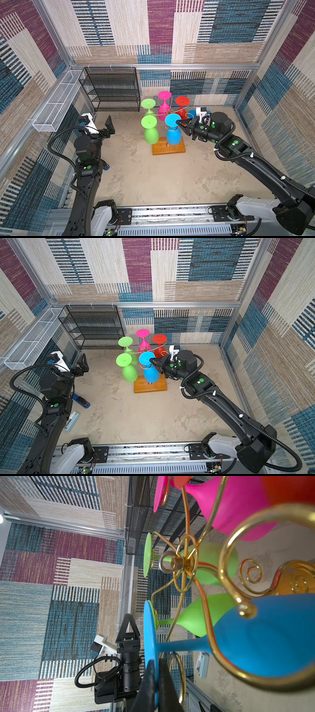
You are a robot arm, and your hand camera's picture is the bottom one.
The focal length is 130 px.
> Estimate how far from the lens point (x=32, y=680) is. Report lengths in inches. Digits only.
23
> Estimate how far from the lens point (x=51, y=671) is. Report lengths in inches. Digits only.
24
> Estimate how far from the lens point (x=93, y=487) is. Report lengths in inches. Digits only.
19
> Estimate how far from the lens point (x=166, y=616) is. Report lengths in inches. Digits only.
31
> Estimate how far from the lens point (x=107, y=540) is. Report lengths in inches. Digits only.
30
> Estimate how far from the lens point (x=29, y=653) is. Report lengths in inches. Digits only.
23
